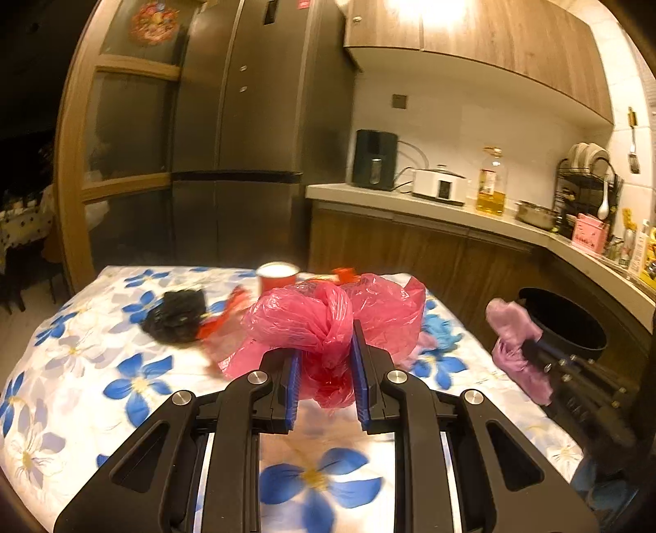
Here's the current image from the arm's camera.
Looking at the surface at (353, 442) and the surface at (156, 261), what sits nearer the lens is the surface at (353, 442).
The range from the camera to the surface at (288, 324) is 9.7 centimetres.
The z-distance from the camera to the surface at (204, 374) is 23.8 centimetres.
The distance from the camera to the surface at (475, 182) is 118.3 centimetres.
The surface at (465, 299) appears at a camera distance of 89.1 centimetres.
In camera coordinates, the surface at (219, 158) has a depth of 89.8 centimetres.
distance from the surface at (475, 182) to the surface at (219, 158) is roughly 130.1 centimetres
